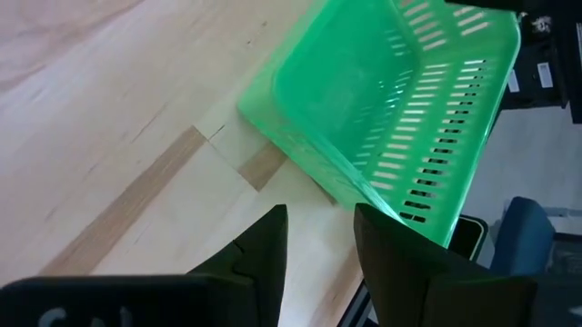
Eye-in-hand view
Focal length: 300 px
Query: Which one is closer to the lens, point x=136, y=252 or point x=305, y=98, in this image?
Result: point x=136, y=252
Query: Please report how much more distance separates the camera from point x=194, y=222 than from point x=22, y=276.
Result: 32 millimeters
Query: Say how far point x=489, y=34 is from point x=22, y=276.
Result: 249 millimeters
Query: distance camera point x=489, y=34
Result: 176 millimeters
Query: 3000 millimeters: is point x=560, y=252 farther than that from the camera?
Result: nope
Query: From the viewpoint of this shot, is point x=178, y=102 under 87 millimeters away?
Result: nope
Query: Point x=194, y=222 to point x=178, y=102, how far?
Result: 51 millimeters
